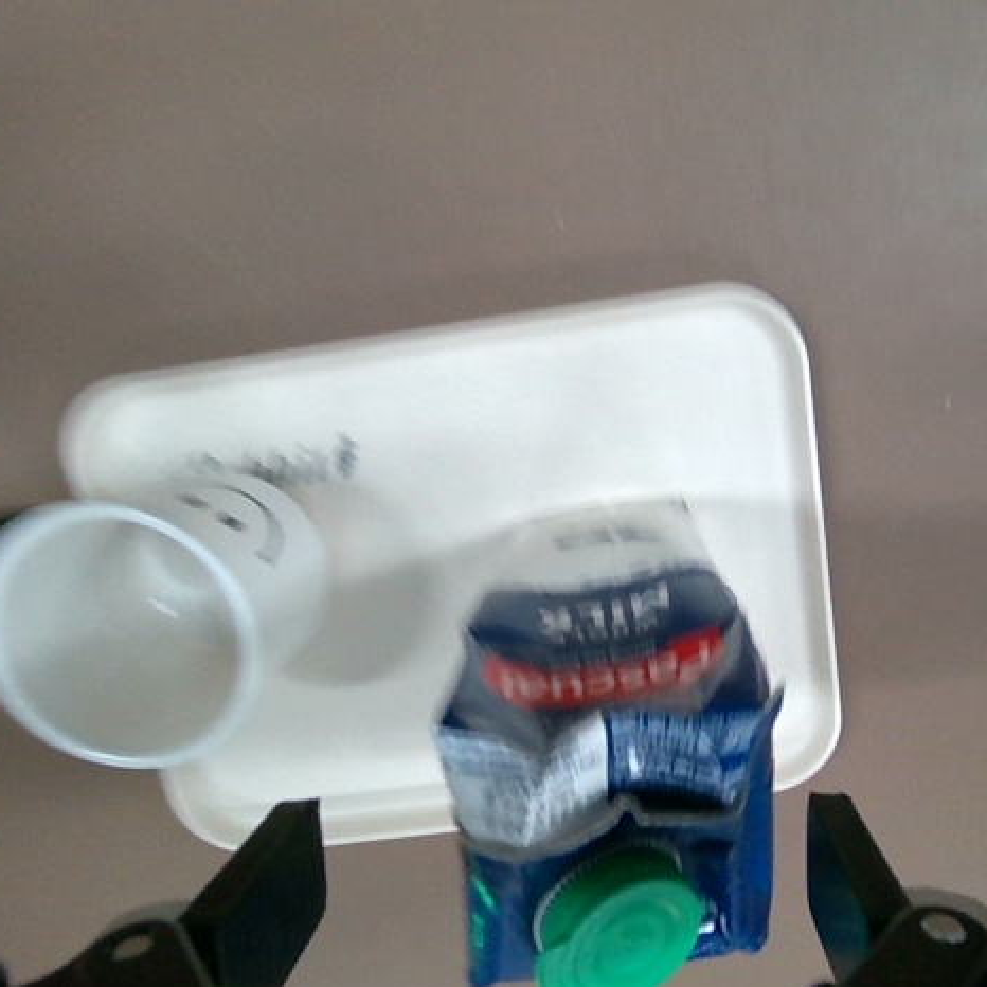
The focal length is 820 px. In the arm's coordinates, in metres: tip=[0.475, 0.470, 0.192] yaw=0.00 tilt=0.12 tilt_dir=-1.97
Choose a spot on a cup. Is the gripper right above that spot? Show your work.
Cup: pixel (128, 623)
Spot straight below the gripper: (567, 795)
Error right in the picture ≈ -0.182 m
Error up in the picture ≈ -0.015 m (as if seen from straight overhead; perspective puts the point's pixel above the landing spot)
Picture right, in the arm's axes = (cos(yaw), sin(yaw)) = (cos(0.00), sin(0.00)) = (1.000, 0.000)
Picture up, in the arm's axes = (-sin(yaw), cos(yaw)) = (0.000, 1.000)
Move = error right × picture right + error up × picture up = -0.182 × (1.000, 0.000) + (-0.015) × (0.000, 1.000) = (-0.182, -0.015) m
New position = tip + move = (0.475, 0.470) + (-0.182, -0.015) = (0.293, 0.455) m
Distance to move = √((-0.182)² + (-0.015)²) = 0.183 m
Lined up (within 0.02 m)? 0.183 ≥ 0.02, so no
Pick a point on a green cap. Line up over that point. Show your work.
Green cap: pixel (617, 930)
Spot straight below the gripper: (567, 795)
Error right in the picture ≈ 0.011 m
Error up in the picture ≈ -0.024 m
Picture right, in the arm's axes = (cos(yaw), sin(yaw)) = (cos(0.00), sin(0.00)) = (1.000, 0.000)
Picture up, in the arm's axes = (-sin(yaw), cos(yaw)) = (0.000, 1.000)
Move = error right × picture right + error up × picture up = 0.011 × (1.000, 0.000) + (-0.024) × (0.000, 1.000) = (0.011, -0.024) m
New position = tip + move = (0.475, 0.470) + (0.011, -0.024) = (0.486, 0.446) m
Distance to move = √(0.011² + (-0.024)²) = 0.026 m
Lined up before moving (within 0.02 m)? 0.026 ≥ 0.02, so no
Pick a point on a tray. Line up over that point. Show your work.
Tray: pixel (418, 443)
Spot straight below the gripper: (567, 795)
Error right in the picture ≈ -0.077 m
Error up in the picture ≈ 0.047 m
Picture right, in the arm's axes = (cos(yaw), sin(yaw)) = (cos(0.00), sin(0.00)) = (1.000, 0.000)
Picture up, in the arm's axes = (-sin(yaw), cos(yaw)) = (0.000, 1.000)
Move = error right × picture right + error up × picture up = -0.077 × (1.000, 0.000) + 0.047 × (0.000, 1.000) = (-0.077, 0.047) m
New position = tip + move = (0.475, 0.470) + (-0.077, 0.047) = (0.398, 0.517) m
Distance to move = √((-0.077)² + 0.047²) = 0.090 m
Lined up before moving (within 0.02 m)? 0.090 ≥ 0.02, so no
